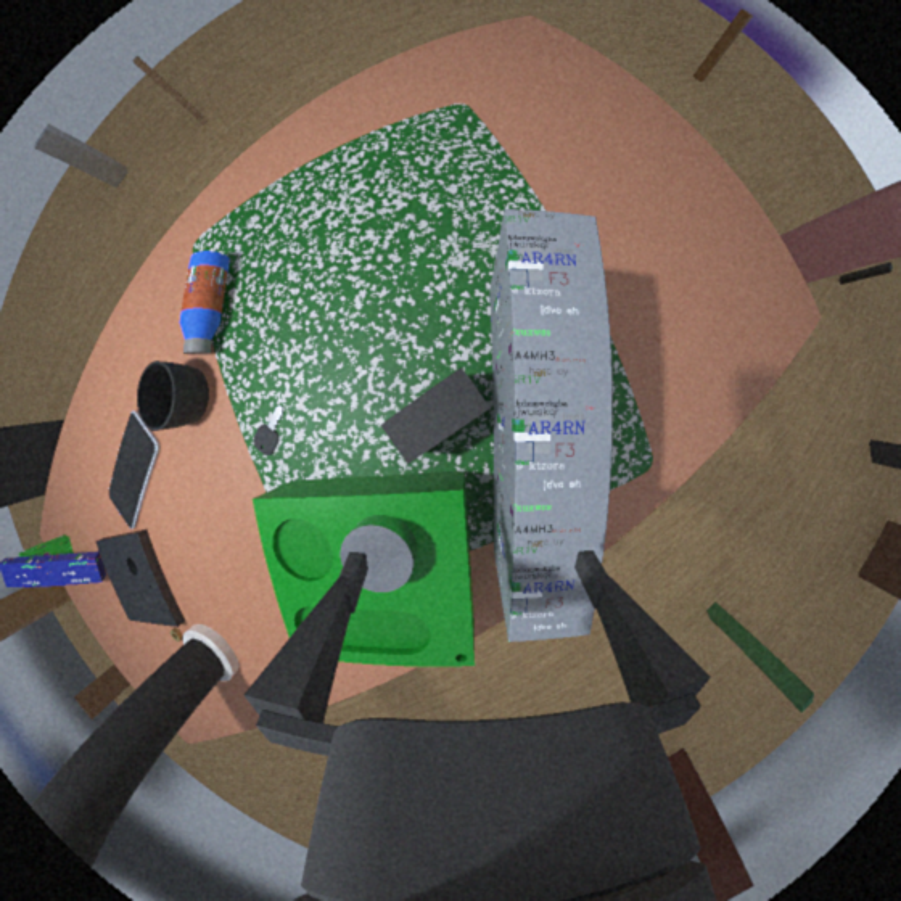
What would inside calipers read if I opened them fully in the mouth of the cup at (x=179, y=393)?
2.5 in
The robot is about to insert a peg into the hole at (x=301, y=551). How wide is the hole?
2.1 in
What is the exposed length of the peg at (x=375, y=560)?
0.9 in
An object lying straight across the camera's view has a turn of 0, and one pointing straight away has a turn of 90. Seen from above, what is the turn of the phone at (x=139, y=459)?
50 degrees
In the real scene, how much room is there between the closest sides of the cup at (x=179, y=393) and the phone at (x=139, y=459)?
1.9 in
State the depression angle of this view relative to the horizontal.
82 degrees
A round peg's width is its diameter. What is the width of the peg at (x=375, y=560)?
1.9 in
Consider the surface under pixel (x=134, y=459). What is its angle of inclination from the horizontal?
0 degrees
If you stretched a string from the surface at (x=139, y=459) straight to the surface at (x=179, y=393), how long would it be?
6.4 in
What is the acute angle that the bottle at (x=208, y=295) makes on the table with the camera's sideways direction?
87 degrees
